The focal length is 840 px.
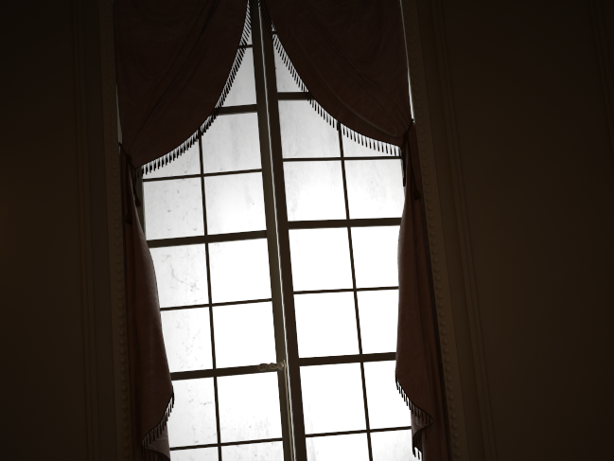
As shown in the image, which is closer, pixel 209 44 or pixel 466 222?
pixel 466 222

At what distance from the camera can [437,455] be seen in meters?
3.29

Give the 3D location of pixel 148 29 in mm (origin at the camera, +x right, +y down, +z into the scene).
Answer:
(-712, -893, 3907)

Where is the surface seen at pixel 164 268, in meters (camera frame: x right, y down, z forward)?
(-0.66, 0.18, 3.87)

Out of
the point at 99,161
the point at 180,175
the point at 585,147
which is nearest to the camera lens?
the point at 585,147

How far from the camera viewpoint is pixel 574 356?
3.28 m

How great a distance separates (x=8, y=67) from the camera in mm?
3748

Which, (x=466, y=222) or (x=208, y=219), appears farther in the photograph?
(x=208, y=219)

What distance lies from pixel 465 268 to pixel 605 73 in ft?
3.19

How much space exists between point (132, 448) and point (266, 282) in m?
0.95

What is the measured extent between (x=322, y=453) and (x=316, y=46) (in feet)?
5.97

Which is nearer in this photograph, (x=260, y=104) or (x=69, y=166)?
(x=69, y=166)

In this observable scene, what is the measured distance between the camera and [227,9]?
397cm

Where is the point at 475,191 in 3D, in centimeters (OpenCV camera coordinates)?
(72, -16, 359)

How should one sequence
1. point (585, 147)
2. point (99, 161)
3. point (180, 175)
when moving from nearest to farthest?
point (585, 147) → point (99, 161) → point (180, 175)

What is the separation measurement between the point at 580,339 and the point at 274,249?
140 cm

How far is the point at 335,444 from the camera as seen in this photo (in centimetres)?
353

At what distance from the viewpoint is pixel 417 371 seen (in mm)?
3360

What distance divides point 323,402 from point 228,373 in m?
0.45

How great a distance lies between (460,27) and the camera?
380cm

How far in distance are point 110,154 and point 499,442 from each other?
206 cm

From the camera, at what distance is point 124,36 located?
12.9 feet

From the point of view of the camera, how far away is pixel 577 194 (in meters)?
3.44
